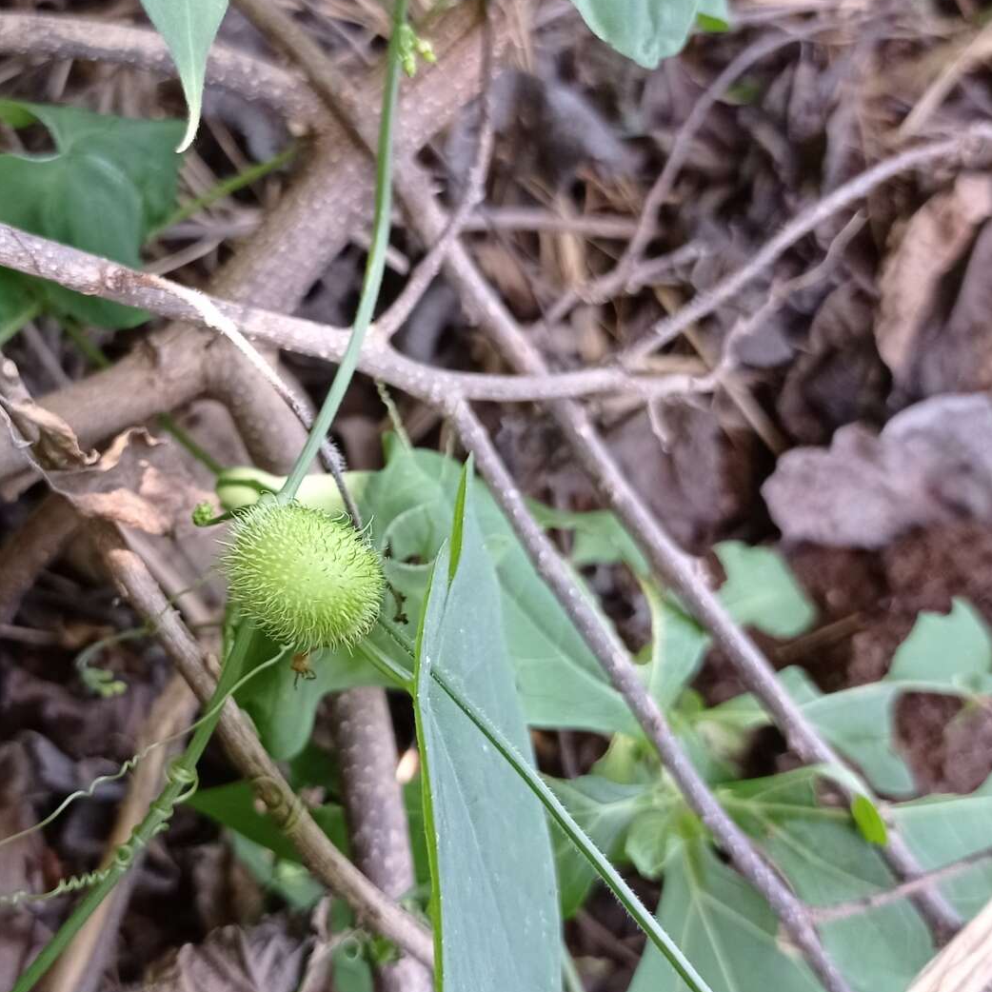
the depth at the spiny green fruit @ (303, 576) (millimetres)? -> Around 227 millimetres.
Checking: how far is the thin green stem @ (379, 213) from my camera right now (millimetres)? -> About 275 millimetres.
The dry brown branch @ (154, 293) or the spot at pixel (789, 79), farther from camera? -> I'd go with the spot at pixel (789, 79).
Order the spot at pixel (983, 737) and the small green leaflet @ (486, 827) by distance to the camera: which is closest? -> The closer one is the small green leaflet @ (486, 827).
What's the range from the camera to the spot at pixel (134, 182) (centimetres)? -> Roughly 32.9 centimetres.
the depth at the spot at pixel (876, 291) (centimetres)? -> Roughly 42.7 centimetres from the viewpoint.
